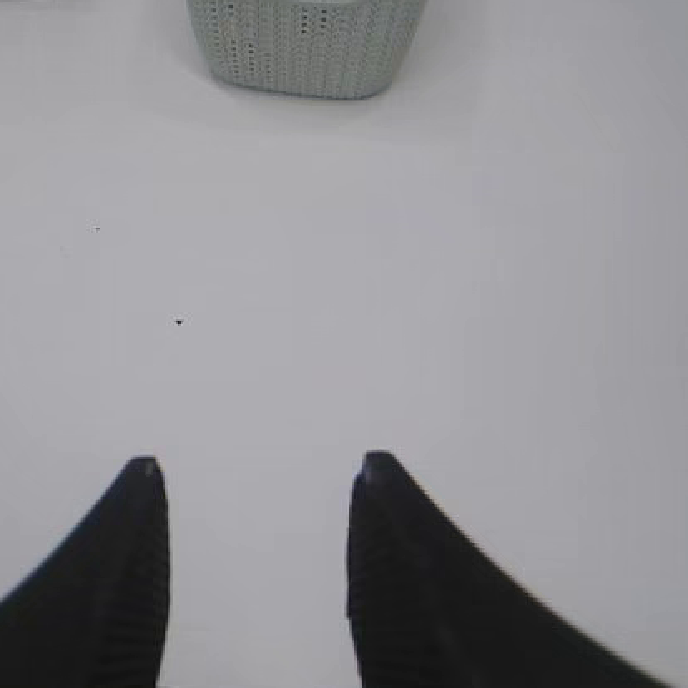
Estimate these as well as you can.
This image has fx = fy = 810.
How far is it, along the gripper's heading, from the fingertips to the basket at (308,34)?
It's 0.393 metres.
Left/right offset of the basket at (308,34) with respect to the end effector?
Around 0.039 metres right.
